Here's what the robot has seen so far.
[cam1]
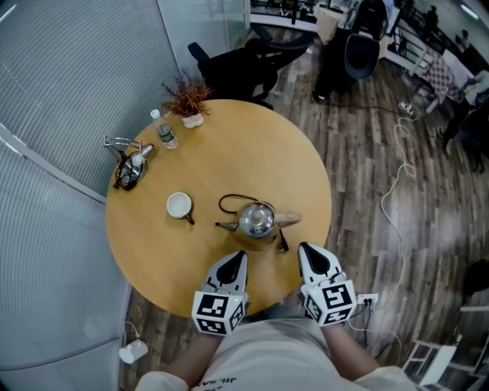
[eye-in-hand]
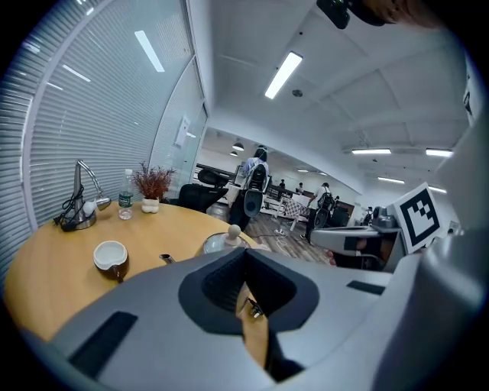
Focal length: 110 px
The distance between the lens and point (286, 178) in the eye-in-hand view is 4.63m.
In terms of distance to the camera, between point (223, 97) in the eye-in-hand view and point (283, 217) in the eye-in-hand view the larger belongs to point (283, 217) in the eye-in-hand view.
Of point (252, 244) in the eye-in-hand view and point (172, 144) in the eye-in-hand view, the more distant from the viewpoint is point (172, 144) in the eye-in-hand view.
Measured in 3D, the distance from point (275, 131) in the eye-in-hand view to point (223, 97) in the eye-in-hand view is 1.85m.
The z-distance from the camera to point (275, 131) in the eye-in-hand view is 3.24m.
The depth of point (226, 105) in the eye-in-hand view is 2.82m.
